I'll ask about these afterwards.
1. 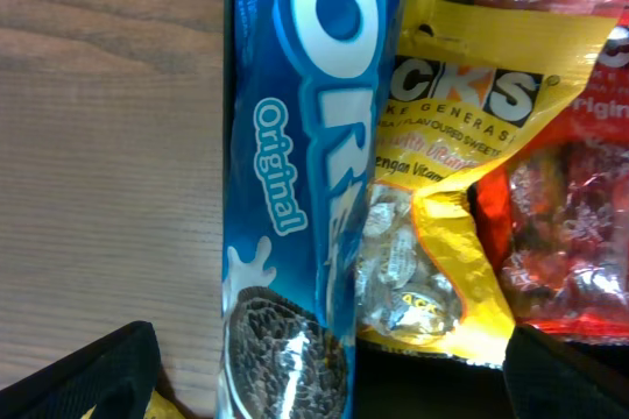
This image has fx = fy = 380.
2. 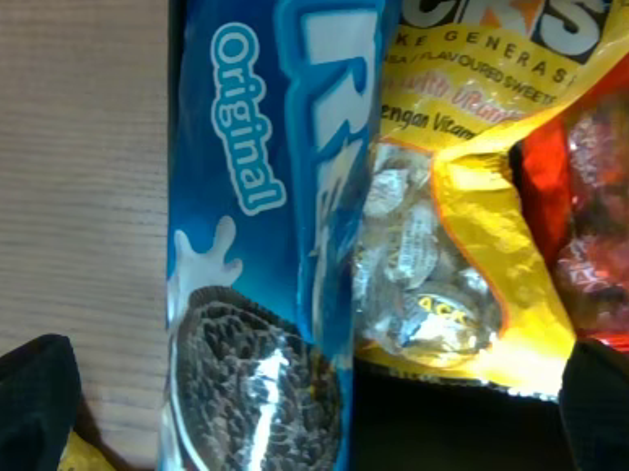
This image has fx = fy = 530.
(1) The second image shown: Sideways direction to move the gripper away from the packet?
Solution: left
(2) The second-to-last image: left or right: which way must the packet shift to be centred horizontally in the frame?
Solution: left
